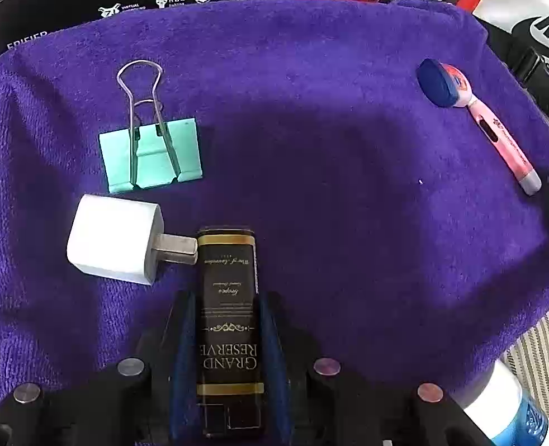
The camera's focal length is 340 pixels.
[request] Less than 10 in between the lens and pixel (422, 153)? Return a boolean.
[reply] true
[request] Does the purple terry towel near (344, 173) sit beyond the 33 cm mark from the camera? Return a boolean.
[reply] false
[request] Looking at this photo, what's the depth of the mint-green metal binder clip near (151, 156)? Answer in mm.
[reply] roughly 134 mm
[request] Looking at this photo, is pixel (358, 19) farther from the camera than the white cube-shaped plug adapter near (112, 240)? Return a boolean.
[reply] true
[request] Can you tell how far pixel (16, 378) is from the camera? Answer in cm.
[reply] roughly 7 cm
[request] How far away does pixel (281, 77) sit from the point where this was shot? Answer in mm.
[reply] roughly 183 mm
